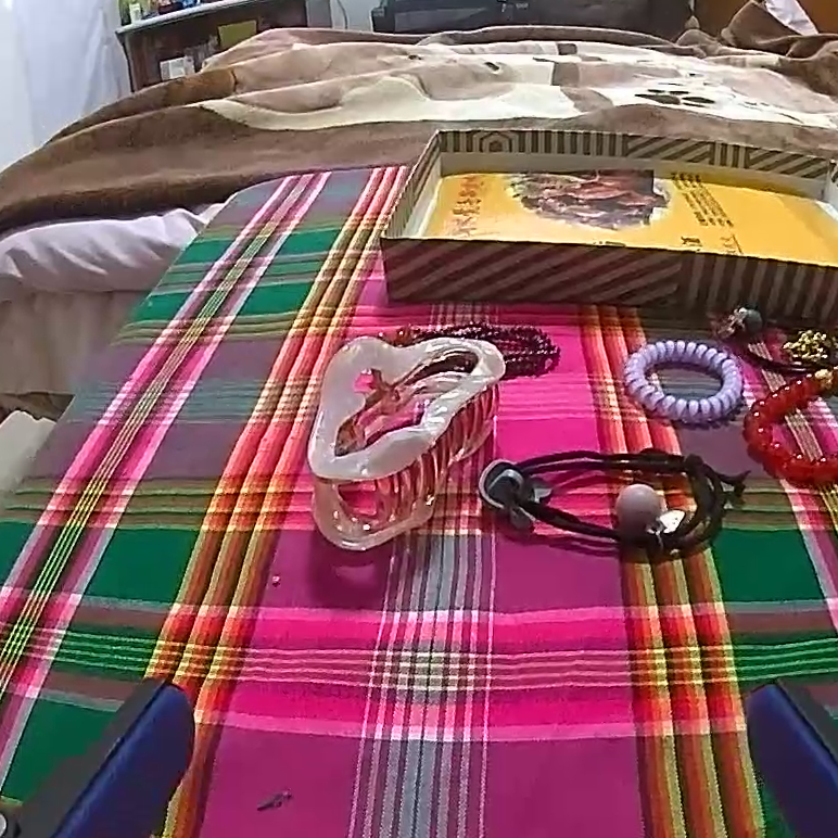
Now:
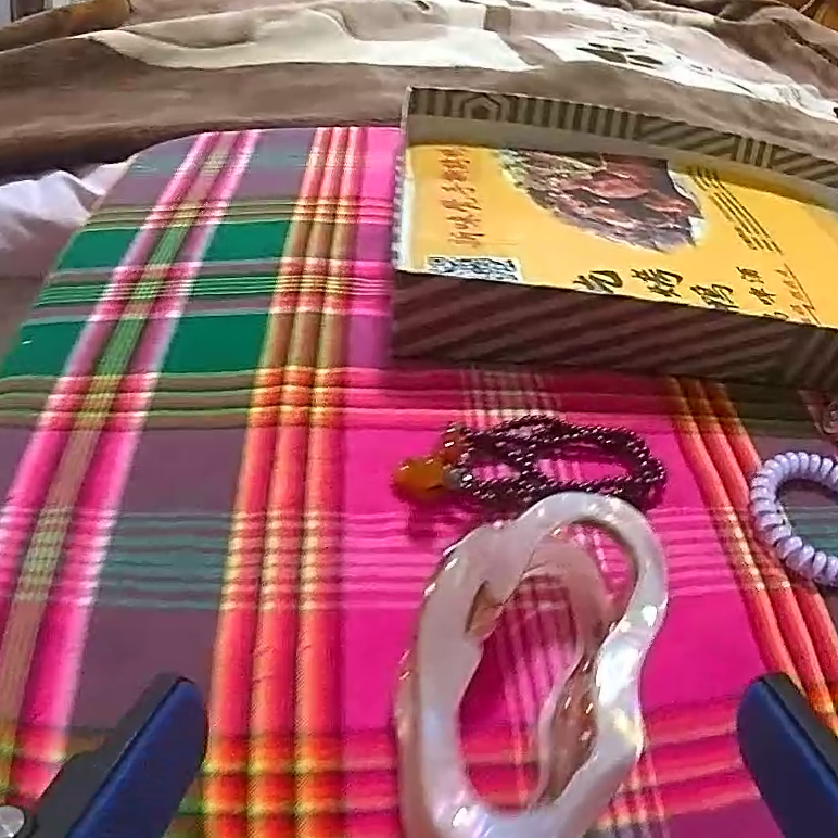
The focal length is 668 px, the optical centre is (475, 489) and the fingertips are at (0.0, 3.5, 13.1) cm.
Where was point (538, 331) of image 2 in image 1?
[485, 273]
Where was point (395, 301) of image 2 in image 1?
[385, 259]
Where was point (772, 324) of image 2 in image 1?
[670, 252]
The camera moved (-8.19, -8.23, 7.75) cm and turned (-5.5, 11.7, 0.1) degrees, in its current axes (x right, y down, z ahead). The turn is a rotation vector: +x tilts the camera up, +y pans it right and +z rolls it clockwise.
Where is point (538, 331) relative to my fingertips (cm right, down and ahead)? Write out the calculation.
Match in image 1: (485, 273)
Lens distortion: small
Corrected for the turn = (485, 273) rotated by (5.5, -11.7, -0.1) degrees = (344, 195)
Disparity in x = 344 - 538 = -194 px
Pixels from centre = 344 - 475 = -131 px
Depth = (focal length · move right - pixels from centre · move ahead) / disparity = (668 · (-8.19) - (-131) · 7.75) / (-194) = (-5470.92 - (-1015.25)) / (-194) = -4455.67 / (-194) = 23.0 cm
Right of the camera = (x - centre x) · depth / focal length = (538 - 475) · 23.0 / 668 = 2.2 cm
Down from the camera = (y - centre y) · depth / focal length = (331 - 489) · 23.0 / 668 = -5.4 cm
From the fingertips = (right, down, depth) - fingertips = (2.2, -5.4, 23.0) - (0.0, 3.5, 13.1) = (2.2, -8.9, 9.9) cm
Between the fingers? no
